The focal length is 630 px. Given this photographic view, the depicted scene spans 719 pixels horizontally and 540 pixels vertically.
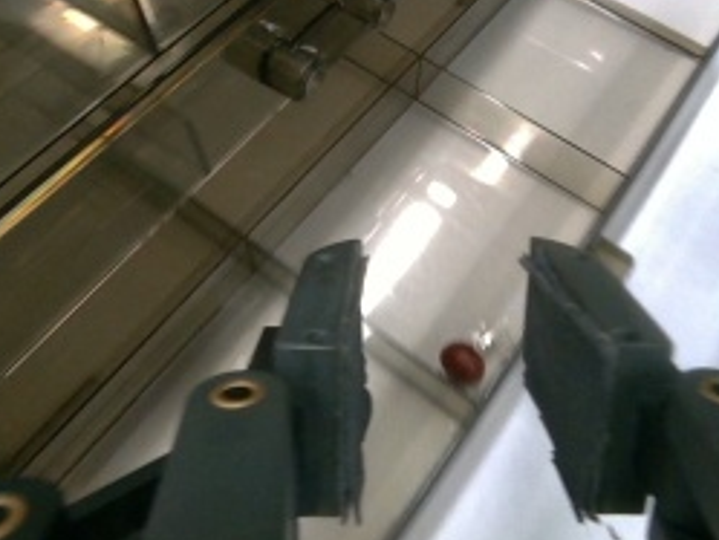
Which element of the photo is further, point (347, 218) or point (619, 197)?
point (347, 218)

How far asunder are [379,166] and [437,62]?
0.124ft

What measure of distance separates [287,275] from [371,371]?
0.03 metres

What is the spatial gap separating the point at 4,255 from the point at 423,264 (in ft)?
0.32

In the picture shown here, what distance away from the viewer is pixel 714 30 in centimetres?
19.0

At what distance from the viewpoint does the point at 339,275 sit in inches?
3.16

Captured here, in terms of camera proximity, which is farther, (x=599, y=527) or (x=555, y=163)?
(x=555, y=163)

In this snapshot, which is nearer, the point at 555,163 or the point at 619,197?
the point at 619,197

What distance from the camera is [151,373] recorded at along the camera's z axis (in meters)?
0.15

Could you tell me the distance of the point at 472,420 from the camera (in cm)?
14.6

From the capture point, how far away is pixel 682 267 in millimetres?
165

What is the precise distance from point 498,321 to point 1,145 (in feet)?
0.37

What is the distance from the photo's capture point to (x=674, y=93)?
0.621 ft

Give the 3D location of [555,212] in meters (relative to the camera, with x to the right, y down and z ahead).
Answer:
(0.055, -0.016, 0.172)

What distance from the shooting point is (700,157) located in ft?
0.59

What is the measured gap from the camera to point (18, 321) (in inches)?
4.29

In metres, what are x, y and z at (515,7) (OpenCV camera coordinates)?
(0.053, -0.088, 0.207)
